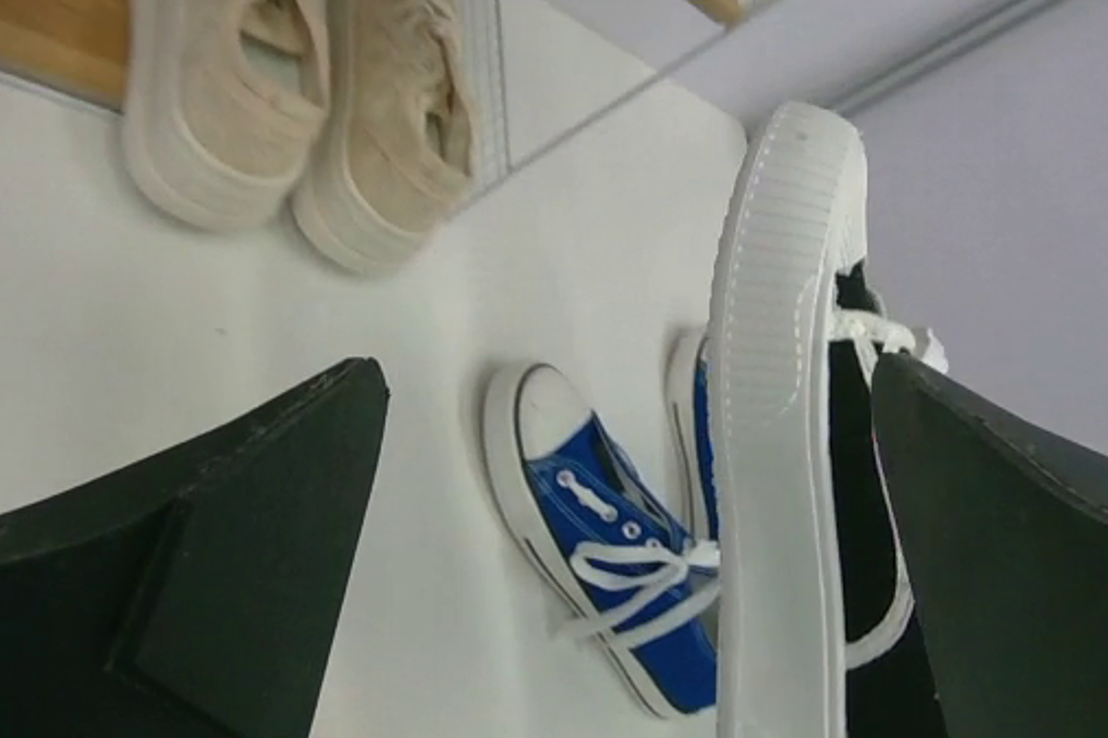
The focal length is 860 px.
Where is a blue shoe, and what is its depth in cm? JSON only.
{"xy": [636, 579], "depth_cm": 50.4}
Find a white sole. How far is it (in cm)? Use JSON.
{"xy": [795, 224], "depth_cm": 23.0}
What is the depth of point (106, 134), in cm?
42.4
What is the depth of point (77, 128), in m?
0.413
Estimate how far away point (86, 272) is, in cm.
38.9
